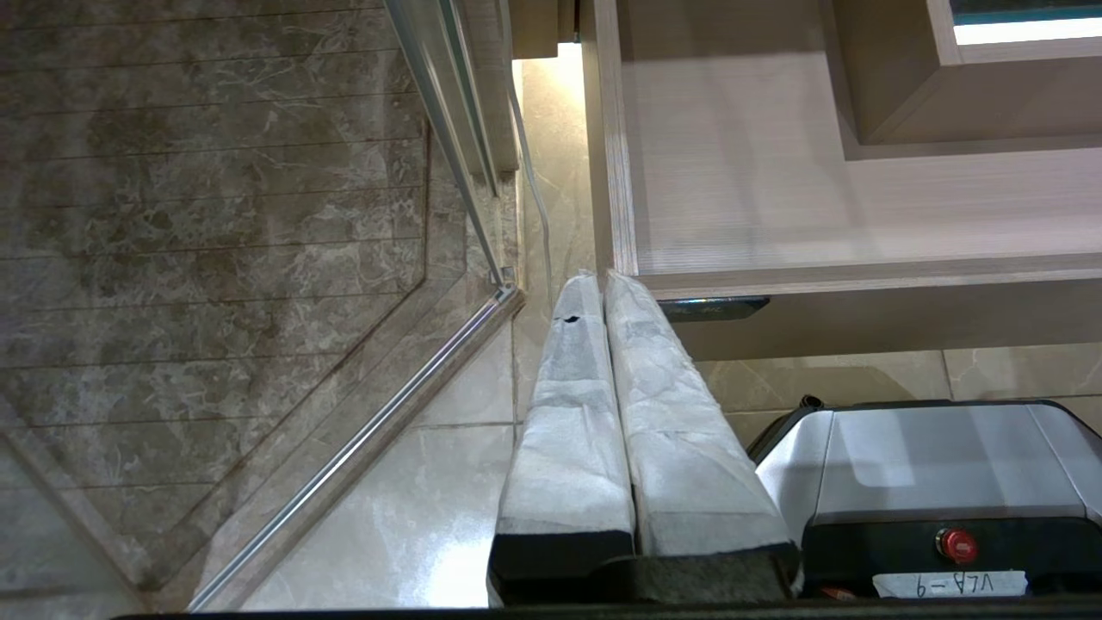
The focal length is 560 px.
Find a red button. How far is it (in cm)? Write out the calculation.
Pixel: (956, 544)
Edge pixels: (940, 531), (975, 559)
Size in the image = √((975 - 940)² + (559 - 531)²) = 45 px
Physical size ≈ 3.4 cm
Distance = focal length · physical size / size in the image = 560 · 3.4 / 45 = 42.3 cm
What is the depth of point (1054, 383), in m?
0.718
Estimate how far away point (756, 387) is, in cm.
72.2
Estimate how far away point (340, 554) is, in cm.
66.8
